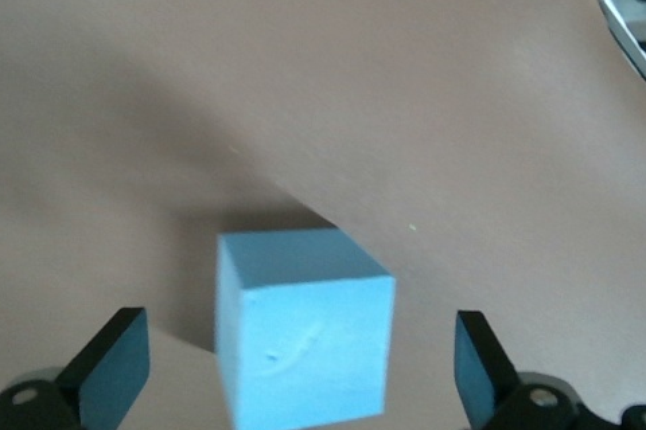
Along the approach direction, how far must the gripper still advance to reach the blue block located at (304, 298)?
0.028 m
